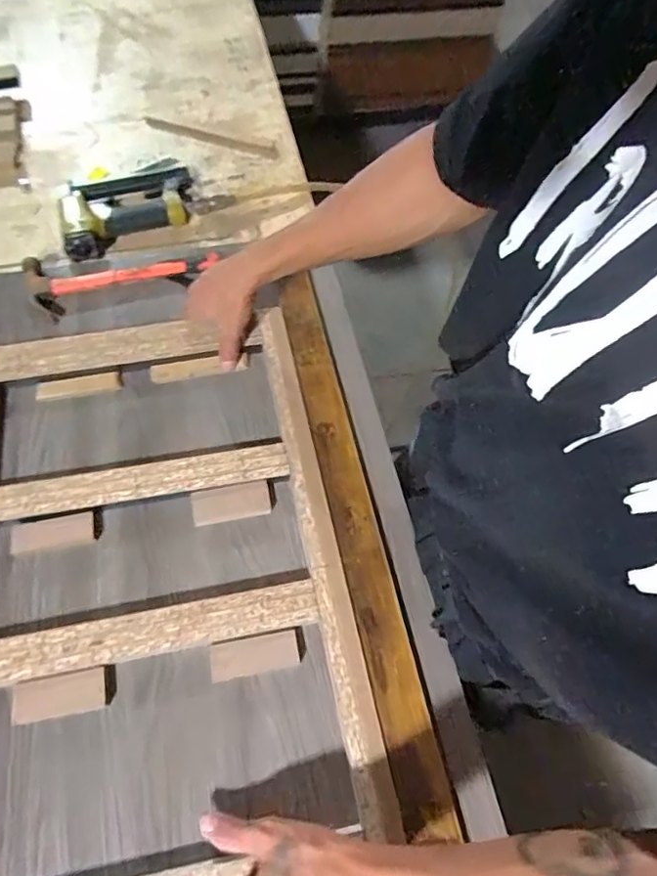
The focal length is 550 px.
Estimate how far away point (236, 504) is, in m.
0.563
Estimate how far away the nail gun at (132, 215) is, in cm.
79.5
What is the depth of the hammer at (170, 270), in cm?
72.7
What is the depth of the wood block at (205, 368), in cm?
64.8
